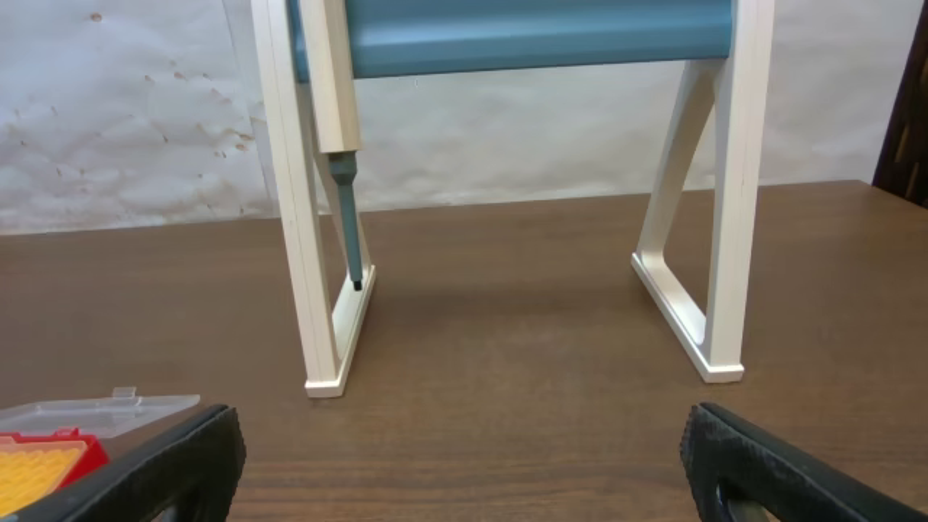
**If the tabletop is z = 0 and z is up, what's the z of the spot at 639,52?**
about 21.5 centimeters

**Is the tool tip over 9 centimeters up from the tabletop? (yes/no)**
yes

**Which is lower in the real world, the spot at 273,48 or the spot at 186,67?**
the spot at 186,67

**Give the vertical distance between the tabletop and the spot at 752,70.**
about 20.4 centimeters

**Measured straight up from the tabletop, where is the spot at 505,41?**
about 22.5 centimeters

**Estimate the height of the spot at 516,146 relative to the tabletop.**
about 7.4 centimeters

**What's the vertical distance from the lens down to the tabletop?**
about 25.4 centimeters

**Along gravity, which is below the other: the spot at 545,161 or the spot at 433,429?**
the spot at 433,429

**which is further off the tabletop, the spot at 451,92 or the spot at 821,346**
the spot at 451,92

